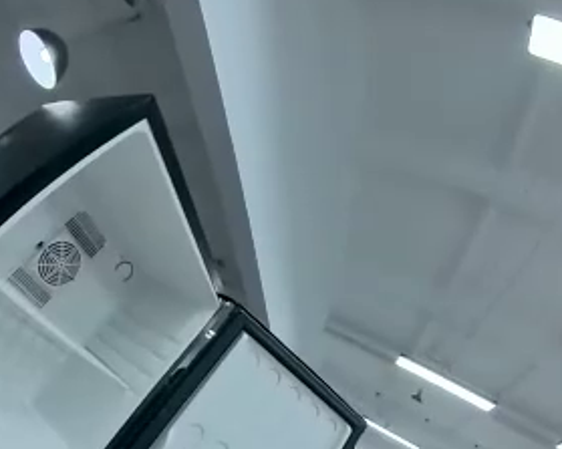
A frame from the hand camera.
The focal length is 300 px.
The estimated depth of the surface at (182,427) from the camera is 43.5 cm.
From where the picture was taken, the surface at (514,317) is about 277.9 cm away.
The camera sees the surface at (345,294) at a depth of 406.9 cm.
